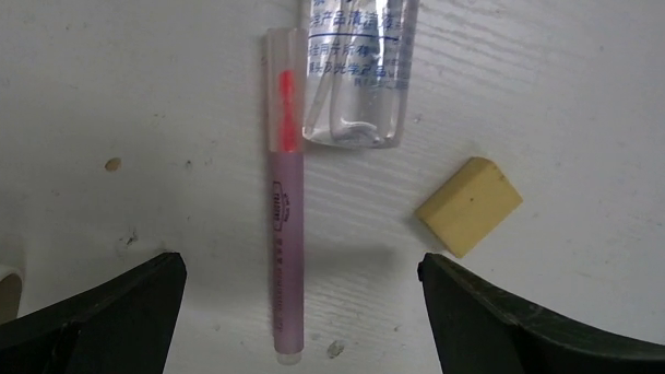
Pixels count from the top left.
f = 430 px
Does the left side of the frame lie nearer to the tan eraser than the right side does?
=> no
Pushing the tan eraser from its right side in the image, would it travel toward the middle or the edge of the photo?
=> the middle
